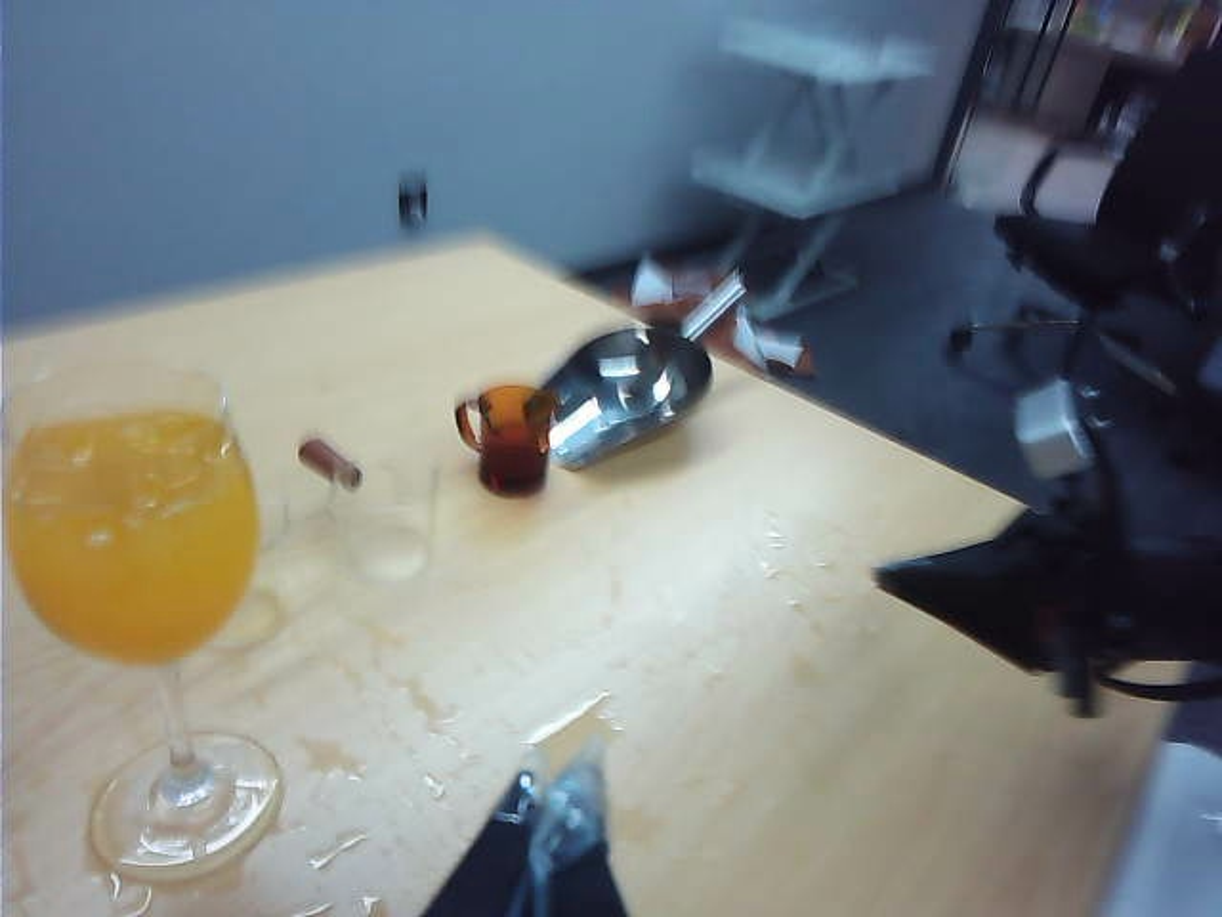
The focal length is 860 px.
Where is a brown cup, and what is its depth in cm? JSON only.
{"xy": [510, 415], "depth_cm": 60.3}
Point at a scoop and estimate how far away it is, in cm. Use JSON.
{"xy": [634, 381], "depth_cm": 72.4}
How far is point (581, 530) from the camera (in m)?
0.584
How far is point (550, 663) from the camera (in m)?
0.479
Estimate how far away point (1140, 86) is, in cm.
347.2
